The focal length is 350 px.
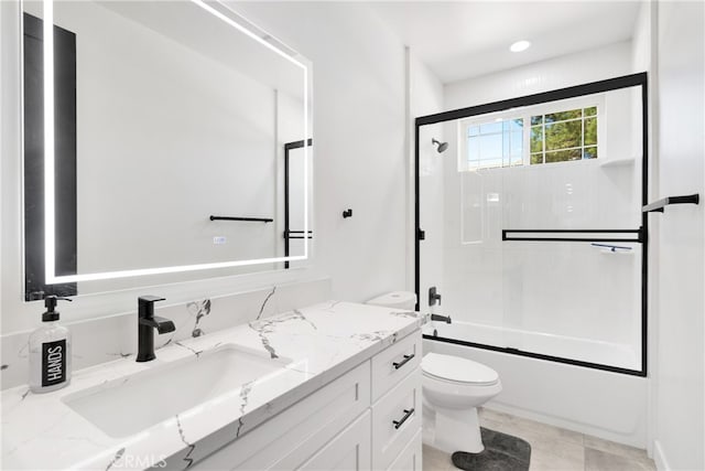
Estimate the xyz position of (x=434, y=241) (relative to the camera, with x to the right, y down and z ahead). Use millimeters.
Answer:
(703, 47, 2979)

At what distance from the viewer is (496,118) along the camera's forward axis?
8.91 feet

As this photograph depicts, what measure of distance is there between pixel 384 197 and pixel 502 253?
46.3 inches

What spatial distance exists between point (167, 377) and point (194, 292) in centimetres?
31

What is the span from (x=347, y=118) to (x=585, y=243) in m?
2.01

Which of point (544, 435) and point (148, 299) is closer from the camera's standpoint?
point (148, 299)

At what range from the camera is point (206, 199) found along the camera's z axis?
1231 mm

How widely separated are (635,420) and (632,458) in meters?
0.20

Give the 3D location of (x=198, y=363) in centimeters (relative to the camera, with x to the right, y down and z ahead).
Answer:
(-43, 36, 97)

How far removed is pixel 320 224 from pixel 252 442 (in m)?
1.16

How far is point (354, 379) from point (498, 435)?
1.54 metres

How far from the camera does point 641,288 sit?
1.99 metres

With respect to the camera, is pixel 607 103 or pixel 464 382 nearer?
pixel 464 382

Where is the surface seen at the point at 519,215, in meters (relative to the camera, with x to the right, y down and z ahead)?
(1.31, -0.16, 2.73)

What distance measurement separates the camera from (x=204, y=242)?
1.22 meters

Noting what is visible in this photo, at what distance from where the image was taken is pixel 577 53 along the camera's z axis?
2.77 meters

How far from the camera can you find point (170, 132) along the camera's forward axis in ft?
3.67

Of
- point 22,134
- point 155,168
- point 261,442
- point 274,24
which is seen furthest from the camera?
point 274,24

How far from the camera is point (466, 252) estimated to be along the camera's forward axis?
2.98 m

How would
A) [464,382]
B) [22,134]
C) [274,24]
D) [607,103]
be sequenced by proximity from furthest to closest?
[607,103]
[464,382]
[274,24]
[22,134]

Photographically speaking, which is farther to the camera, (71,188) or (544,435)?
(544,435)

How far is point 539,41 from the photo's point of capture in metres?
2.59

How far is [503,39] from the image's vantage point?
2.54 m
